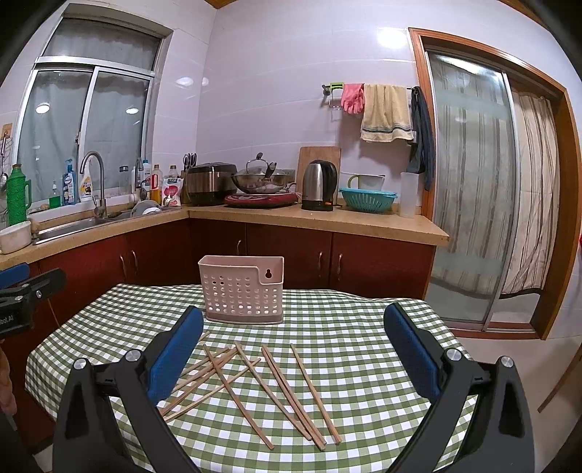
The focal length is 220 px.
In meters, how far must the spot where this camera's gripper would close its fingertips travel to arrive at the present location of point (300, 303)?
0.475

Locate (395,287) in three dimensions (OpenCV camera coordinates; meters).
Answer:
(0.370, 0.151, 0.735)

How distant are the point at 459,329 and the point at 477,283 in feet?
1.212

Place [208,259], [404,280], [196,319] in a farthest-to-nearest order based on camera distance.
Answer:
[404,280]
[208,259]
[196,319]

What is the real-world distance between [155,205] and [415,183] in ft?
4.255

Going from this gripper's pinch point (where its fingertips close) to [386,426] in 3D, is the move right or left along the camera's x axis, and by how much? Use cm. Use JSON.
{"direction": "right", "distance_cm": 13.6}

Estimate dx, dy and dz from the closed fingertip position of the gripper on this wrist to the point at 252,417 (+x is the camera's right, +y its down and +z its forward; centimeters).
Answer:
(-5.9, 21.3, 12.3)

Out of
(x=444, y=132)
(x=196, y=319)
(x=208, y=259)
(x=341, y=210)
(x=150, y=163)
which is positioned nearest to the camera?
(x=196, y=319)

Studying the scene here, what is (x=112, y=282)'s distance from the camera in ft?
2.161

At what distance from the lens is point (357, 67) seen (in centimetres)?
102.2

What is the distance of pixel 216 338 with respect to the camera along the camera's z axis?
42.9 centimetres

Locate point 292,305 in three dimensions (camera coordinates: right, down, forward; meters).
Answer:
(-0.001, 0.158, 0.583)

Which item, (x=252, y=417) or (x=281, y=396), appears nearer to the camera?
(x=252, y=417)

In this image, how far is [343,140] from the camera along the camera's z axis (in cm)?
119.6

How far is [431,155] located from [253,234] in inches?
38.34

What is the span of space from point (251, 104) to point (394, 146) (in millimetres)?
1012

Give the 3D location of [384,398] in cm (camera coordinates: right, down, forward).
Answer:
(15.0, 24.8, 27.9)

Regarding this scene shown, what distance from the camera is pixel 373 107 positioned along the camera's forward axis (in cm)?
99.9

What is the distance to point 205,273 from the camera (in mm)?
456

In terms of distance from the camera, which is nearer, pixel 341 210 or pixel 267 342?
pixel 267 342

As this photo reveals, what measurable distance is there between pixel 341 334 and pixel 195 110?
195.3cm

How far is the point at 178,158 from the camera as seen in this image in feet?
4.890

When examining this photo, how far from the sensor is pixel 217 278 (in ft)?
1.500

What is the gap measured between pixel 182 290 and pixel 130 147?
1382 mm

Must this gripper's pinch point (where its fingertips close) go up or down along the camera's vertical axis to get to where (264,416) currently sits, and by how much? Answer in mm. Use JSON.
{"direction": "down", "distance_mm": 214}

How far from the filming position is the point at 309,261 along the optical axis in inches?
33.19

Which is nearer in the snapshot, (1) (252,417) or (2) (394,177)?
(1) (252,417)
